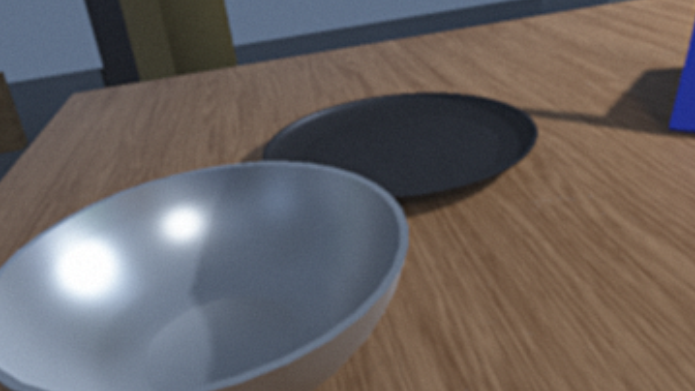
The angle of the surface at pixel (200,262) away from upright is 49 degrees.
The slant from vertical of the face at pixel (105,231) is 25 degrees.
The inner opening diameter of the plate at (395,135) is 167 mm.
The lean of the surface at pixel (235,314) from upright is 90 degrees.
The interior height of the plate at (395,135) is 9 mm.
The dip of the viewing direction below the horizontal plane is 26 degrees.
